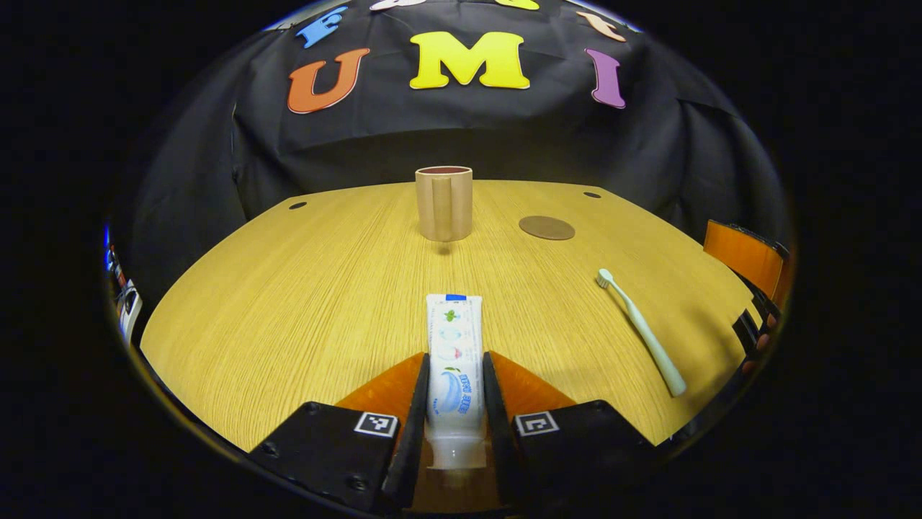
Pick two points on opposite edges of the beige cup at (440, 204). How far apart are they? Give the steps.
Actual size ≈ 7.0 cm
Opposite edges: (417, 204), (472, 204)
Size in the image = 472 − 417 = 55 px
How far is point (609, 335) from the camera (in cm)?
15.9
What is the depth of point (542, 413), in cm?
6.7
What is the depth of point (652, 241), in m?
0.306
